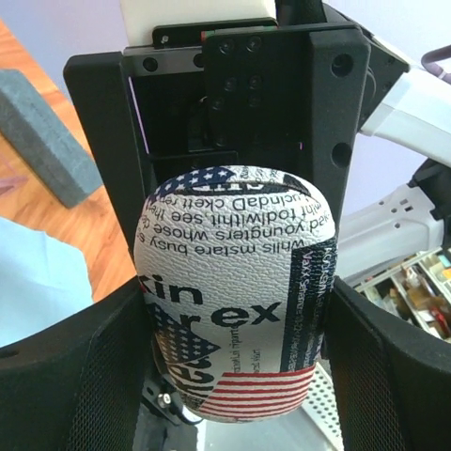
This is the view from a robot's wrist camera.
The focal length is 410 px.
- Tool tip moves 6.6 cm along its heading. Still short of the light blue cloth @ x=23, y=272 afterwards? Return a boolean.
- True
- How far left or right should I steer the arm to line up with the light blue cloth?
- 19.3 cm left
